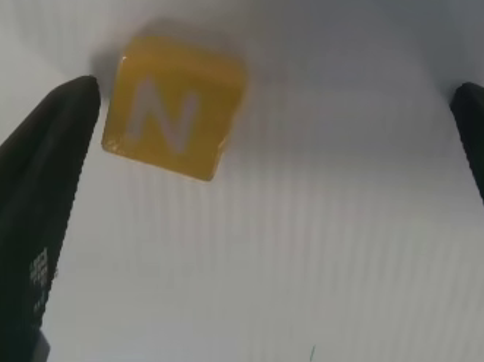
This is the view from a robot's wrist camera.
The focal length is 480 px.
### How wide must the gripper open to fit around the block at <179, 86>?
~0.028 metres.

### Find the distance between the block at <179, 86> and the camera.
~0.108 metres.

